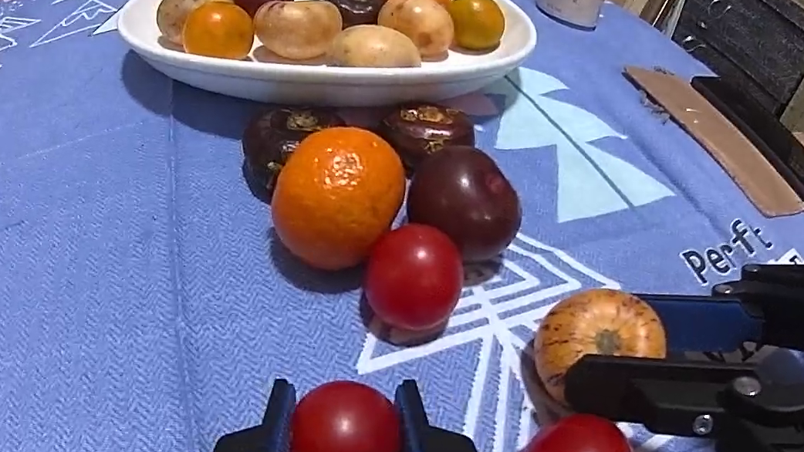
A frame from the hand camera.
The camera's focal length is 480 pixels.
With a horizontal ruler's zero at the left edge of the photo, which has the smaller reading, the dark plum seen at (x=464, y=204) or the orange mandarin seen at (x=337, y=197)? The orange mandarin
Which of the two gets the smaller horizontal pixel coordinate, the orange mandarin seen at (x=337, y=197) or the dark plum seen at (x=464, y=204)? The orange mandarin
